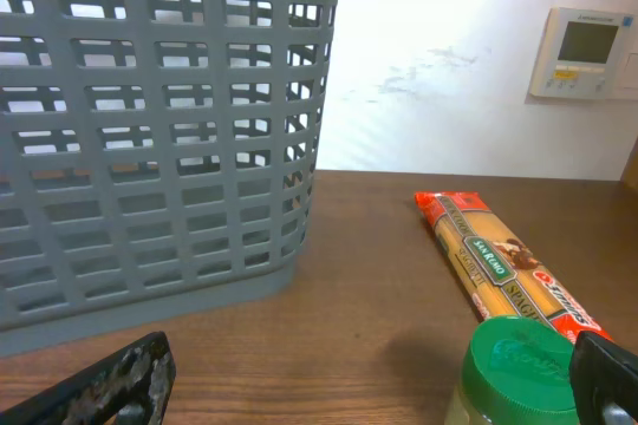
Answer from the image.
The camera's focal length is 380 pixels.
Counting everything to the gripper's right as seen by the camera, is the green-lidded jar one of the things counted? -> Yes
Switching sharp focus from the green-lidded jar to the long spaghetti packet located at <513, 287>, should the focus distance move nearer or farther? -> Farther
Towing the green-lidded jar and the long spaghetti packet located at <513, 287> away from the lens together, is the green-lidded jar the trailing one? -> Yes
